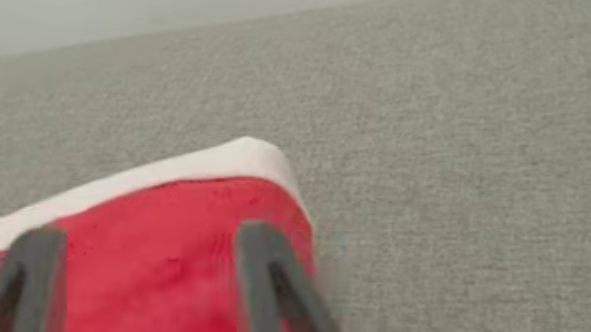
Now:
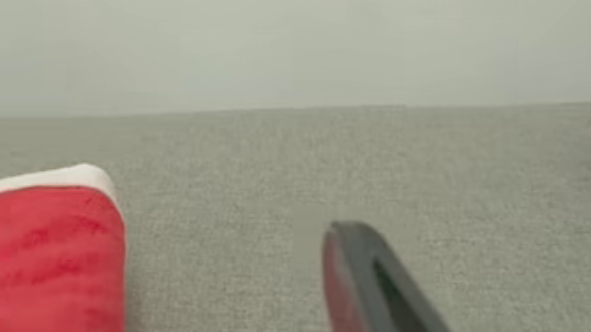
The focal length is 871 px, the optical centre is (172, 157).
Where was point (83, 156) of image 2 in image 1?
[252, 84]
